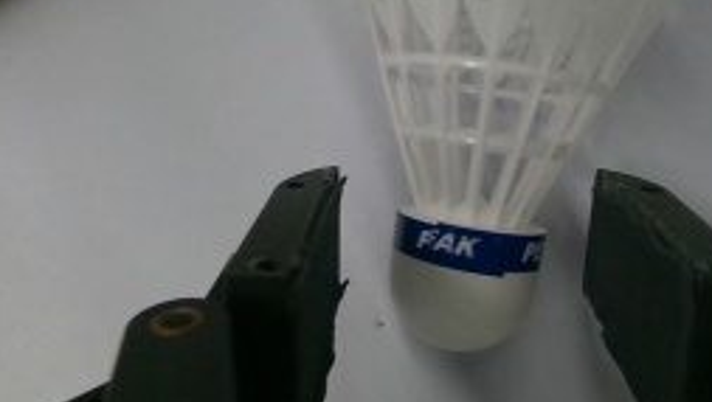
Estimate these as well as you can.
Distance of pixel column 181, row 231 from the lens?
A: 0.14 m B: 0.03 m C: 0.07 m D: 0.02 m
A
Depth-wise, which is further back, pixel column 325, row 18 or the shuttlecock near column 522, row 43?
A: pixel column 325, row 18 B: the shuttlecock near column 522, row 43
A
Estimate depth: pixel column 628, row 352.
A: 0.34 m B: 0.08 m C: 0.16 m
B
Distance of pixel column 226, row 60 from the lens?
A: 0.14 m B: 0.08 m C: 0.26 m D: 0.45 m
A
